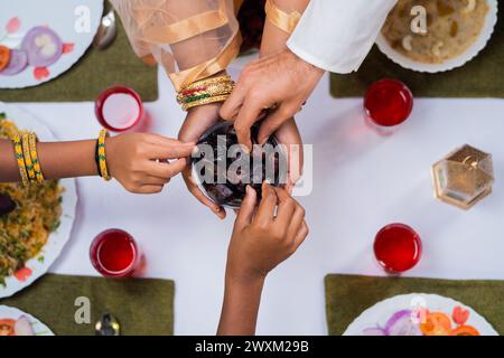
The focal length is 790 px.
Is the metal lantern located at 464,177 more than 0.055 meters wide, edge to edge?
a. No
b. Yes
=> b
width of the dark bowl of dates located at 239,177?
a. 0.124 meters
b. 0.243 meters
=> a
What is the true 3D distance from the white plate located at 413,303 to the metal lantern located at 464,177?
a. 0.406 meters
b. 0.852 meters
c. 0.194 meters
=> c
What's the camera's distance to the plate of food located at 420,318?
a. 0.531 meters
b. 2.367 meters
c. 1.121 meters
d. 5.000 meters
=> c
